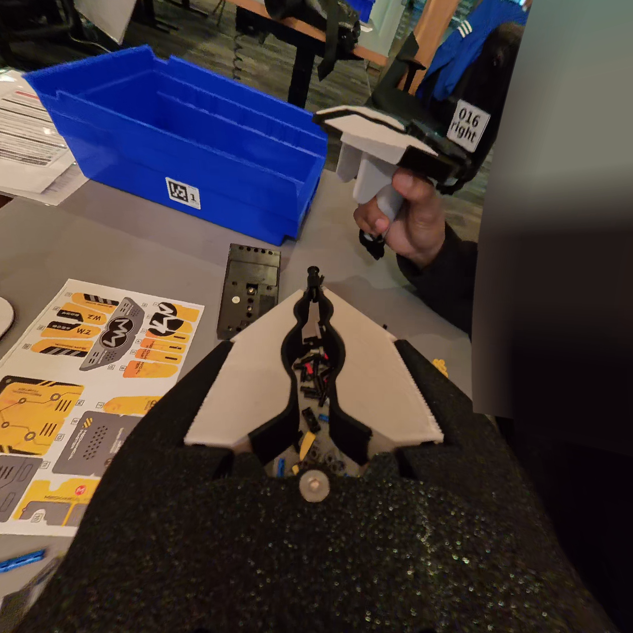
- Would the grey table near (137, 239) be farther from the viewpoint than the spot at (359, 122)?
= yep
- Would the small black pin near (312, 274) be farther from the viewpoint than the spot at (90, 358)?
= nope
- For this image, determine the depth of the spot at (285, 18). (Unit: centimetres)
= 110.1
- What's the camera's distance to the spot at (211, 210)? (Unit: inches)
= 13.5
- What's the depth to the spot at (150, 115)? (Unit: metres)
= 0.419
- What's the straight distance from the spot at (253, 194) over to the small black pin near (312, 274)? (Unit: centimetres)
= 20.7
